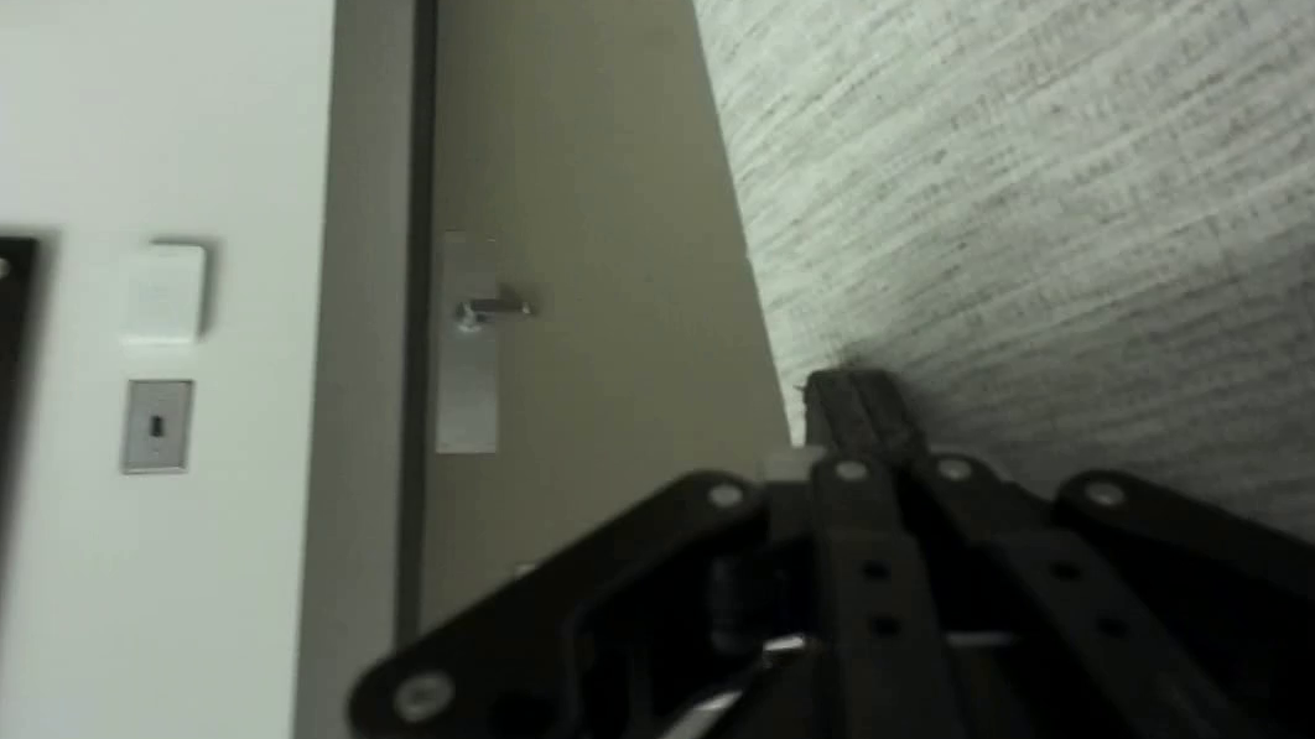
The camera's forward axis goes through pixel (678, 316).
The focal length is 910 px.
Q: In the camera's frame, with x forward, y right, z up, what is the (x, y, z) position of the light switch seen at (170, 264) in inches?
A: [46.2, -25.9, 2.6]
